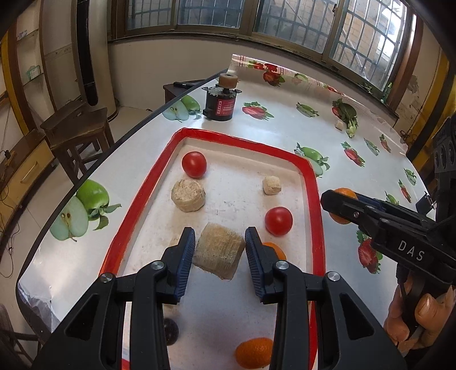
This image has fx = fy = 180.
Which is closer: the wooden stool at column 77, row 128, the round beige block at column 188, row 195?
The round beige block, by the look of it.

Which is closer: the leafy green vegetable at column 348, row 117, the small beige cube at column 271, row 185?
The small beige cube, by the look of it.

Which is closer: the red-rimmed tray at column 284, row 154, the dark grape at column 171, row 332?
The dark grape, by the look of it.

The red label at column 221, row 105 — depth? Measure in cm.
The camera is 30.2 cm from the red label at column 221, row 105.

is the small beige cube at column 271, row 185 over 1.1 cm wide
Yep

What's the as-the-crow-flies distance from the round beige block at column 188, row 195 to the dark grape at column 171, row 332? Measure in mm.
approx 134 mm

